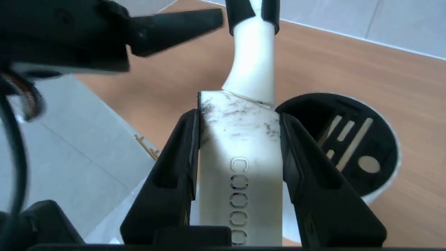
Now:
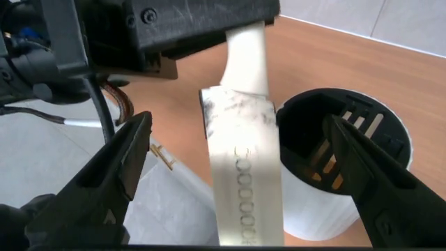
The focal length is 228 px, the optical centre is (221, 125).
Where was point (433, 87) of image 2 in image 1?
[429, 88]
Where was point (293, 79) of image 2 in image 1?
[289, 82]
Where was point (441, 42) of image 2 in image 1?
[435, 43]
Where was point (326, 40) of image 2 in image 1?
[322, 42]
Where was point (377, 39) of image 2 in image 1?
[372, 40]
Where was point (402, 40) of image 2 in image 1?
[397, 42]
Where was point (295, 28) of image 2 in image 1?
[291, 31]
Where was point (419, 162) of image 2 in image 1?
[415, 164]
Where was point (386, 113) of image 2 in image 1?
[375, 118]
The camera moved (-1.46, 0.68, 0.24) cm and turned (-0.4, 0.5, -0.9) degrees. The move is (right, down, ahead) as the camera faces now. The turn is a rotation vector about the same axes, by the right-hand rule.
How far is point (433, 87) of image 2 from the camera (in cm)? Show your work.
Match in image 1: (429, 88)
Lens distortion: small
Corrected for the turn = (429, 88) rotated by (0.4, -0.5, 0.9) degrees = (426, 90)
Disparity in x = 426 - 433 = -7 px, too small to triangulate
Depth: about 52.2 cm
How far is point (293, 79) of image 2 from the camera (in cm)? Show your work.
Match in image 1: (289, 82)
Lens distortion: small
Corrected for the turn = (289, 82) rotated by (0.4, -0.5, 0.9) degrees = (288, 82)
Disparity in x = 288 - 293 = -5 px, too small to triangulate
Depth: about 62.5 cm
